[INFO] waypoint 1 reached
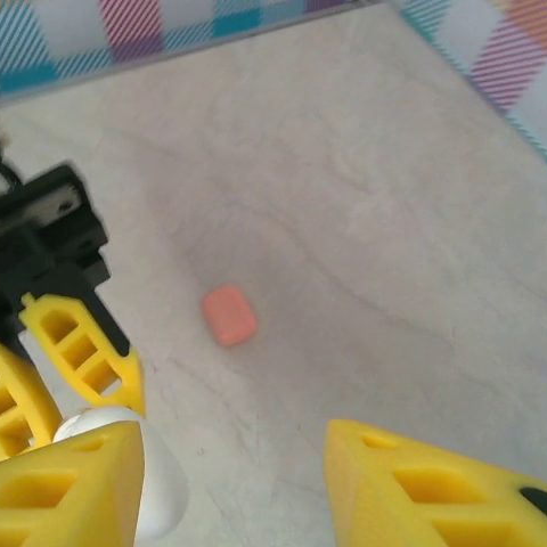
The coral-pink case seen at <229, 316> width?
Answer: Around 47 millimeters.
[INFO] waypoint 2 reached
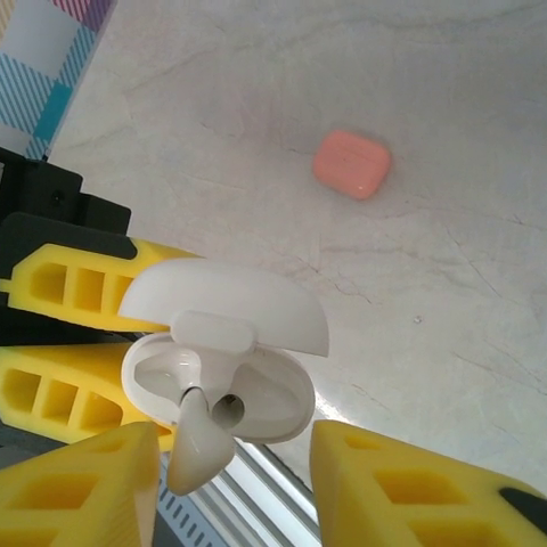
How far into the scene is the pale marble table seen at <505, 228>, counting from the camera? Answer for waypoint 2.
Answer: Around 303 millimeters.
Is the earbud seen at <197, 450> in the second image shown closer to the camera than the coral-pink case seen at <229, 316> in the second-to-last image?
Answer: Yep.
